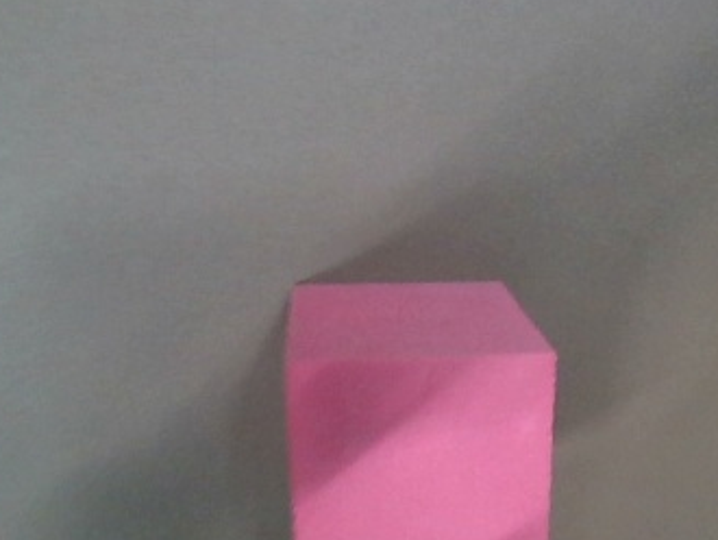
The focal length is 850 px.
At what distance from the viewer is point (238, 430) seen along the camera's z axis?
24.7 centimetres

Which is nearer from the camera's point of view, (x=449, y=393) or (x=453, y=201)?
(x=449, y=393)

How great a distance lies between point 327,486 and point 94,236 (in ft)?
0.316

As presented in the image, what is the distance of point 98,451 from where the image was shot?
9.71 inches

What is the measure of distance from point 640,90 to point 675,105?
1.1 cm

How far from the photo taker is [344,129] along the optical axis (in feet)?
0.739

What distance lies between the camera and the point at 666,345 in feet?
0.804

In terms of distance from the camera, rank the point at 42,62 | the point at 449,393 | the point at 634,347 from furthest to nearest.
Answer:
the point at 634,347
the point at 42,62
the point at 449,393

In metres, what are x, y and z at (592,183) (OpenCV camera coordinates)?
(0.066, -0.024, 0.231)

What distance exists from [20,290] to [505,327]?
0.424 feet

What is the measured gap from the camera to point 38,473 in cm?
24.8

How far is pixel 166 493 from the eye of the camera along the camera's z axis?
251 mm

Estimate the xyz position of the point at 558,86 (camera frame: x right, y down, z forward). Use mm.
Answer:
(54, -50, 224)

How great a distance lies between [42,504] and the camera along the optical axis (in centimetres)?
25.0

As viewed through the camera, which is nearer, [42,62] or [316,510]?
[316,510]

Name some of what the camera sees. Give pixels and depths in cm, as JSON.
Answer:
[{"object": "red block", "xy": [423, 436], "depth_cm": 18.0}]

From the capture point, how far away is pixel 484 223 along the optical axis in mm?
233

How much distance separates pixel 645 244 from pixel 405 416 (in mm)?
101
